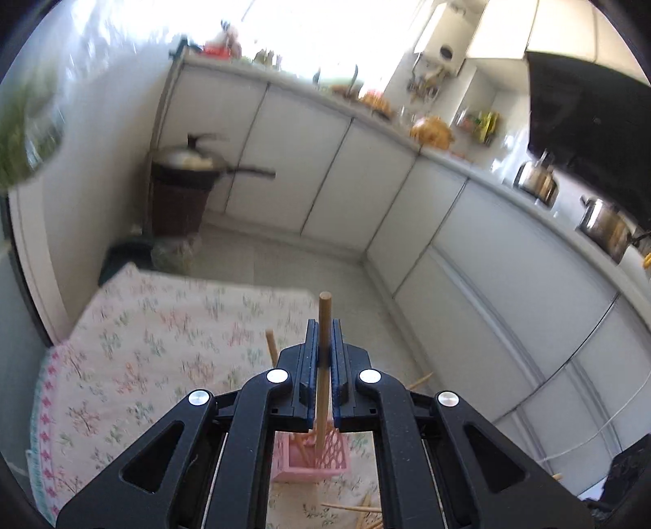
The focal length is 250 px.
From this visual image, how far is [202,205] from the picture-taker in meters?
0.859

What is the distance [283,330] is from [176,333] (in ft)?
0.685

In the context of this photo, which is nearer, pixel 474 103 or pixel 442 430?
pixel 442 430

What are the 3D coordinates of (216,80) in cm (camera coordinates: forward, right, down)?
(74.3, -44.3, -75.7)

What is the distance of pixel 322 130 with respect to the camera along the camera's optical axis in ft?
3.267

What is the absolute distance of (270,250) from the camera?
1.241 m

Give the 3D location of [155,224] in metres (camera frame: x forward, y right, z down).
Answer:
(0.818, -0.673, -0.166)

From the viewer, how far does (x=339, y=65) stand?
1.059 m

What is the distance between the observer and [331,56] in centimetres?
120.9

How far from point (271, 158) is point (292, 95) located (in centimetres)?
30.0

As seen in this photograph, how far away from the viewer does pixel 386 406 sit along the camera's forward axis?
0.065 m

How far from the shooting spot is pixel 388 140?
1.081 m

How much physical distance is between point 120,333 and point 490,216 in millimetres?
1062

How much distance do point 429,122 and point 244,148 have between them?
35.81 inches

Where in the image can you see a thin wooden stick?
(324,366)

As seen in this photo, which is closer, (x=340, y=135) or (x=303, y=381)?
(x=303, y=381)

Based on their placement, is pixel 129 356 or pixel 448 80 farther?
pixel 448 80

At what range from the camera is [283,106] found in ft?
2.916
